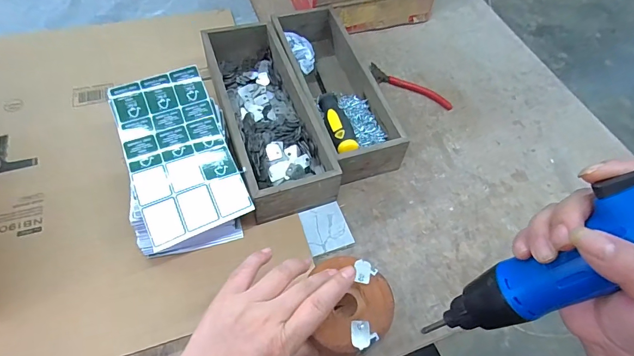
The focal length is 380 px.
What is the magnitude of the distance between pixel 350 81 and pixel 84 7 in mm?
465

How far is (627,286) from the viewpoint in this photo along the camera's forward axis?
175 mm

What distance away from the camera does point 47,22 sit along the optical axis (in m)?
0.618

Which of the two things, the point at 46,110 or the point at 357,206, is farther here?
the point at 46,110

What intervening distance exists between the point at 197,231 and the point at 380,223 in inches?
8.47

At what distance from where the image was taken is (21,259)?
0.407m

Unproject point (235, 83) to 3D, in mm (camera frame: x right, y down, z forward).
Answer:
(-118, -136, 547)

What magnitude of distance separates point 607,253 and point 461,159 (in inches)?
14.04

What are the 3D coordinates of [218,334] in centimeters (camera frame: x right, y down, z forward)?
(-6.7, 10.7, 26.2)

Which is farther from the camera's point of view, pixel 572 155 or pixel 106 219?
pixel 572 155

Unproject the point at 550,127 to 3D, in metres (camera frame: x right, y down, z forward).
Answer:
(0.354, -0.076, 0.560)

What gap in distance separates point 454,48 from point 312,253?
455mm

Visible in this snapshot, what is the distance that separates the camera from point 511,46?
661 mm

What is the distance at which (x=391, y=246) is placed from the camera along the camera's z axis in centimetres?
44.6

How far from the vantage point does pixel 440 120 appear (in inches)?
22.07

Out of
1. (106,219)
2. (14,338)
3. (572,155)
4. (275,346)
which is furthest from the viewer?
(572,155)

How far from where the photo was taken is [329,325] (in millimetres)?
304

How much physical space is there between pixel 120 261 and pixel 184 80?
217 millimetres

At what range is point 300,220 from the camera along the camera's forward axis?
44.9cm

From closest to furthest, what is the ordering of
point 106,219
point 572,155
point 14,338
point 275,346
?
point 275,346 < point 14,338 < point 106,219 < point 572,155

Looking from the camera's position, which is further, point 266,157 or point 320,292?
point 266,157

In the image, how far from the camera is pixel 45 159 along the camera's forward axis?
0.481m
